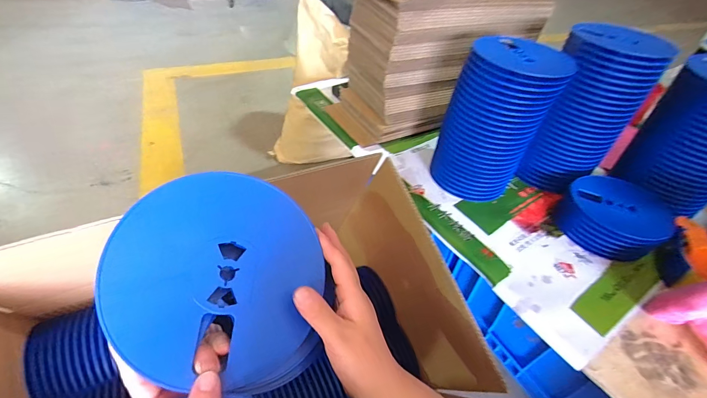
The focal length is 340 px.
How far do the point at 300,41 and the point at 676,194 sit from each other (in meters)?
1.11

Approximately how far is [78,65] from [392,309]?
2.24m

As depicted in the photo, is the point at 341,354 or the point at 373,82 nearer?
the point at 341,354

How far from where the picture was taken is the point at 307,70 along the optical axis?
3.888ft

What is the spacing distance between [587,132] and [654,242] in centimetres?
22.9

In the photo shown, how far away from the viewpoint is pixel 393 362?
0.30 metres

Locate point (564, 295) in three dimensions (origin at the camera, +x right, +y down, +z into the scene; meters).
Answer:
(0.362, 0.166, 0.593)

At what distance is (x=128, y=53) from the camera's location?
7.268 feet

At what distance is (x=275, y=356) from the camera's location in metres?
0.29

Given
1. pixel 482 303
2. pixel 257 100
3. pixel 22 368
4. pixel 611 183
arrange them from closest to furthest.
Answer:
pixel 22 368 < pixel 611 183 < pixel 482 303 < pixel 257 100

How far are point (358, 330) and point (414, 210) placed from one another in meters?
0.33

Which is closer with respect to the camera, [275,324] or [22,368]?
[275,324]

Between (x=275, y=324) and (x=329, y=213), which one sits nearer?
(x=275, y=324)

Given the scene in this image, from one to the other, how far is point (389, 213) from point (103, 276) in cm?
49.2

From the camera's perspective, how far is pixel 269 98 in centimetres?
204.0

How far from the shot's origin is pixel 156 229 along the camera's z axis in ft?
0.87

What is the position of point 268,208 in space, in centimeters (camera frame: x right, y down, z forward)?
(-7.9, 0.9, 31.6)

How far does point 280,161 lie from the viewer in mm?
1473

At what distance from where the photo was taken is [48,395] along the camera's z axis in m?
0.54

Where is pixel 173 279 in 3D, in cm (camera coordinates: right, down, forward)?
(-14.0, 6.3, 26.8)

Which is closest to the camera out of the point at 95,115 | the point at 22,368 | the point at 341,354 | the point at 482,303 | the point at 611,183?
the point at 341,354

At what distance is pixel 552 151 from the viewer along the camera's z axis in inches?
29.14

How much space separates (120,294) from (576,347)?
59.6cm
